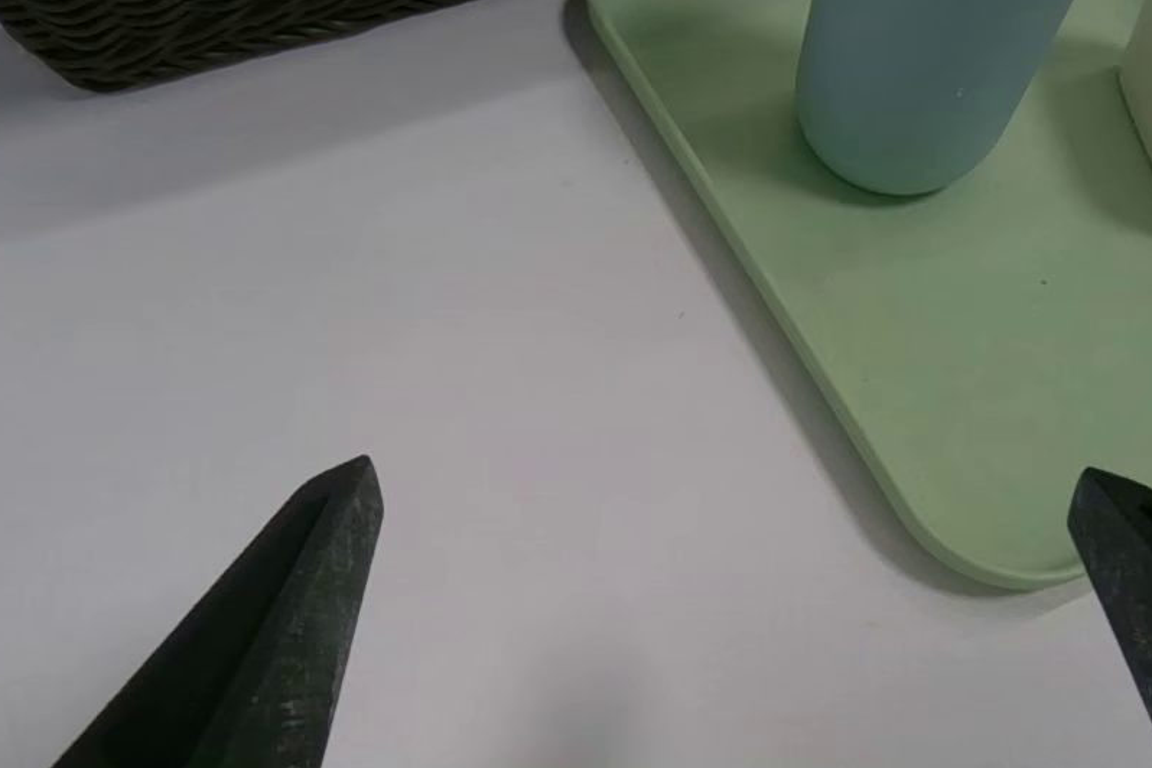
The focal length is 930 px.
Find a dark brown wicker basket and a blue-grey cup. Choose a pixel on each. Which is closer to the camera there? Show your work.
Dark brown wicker basket: pixel (121, 41), depth ≈ 27.8 cm
Blue-grey cup: pixel (917, 62), depth ≈ 24.7 cm
Compare the depths: 24.7 < 27.8
Closer to the camera: blue-grey cup
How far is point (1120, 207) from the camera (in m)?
0.300
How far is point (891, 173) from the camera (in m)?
0.283
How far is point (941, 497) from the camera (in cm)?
25.0
